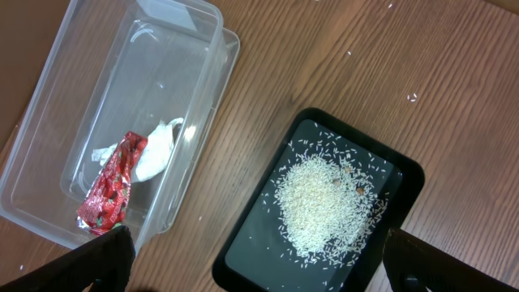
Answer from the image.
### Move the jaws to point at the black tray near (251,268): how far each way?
Left by 1.0 centimetres / down by 25.2 centimetres

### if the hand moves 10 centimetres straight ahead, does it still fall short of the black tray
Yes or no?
Yes

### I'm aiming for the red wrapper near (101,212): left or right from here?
Left

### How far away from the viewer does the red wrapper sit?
32.5 centimetres

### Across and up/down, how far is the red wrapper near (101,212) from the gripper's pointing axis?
Left by 19.5 centimetres / down by 14.0 centimetres

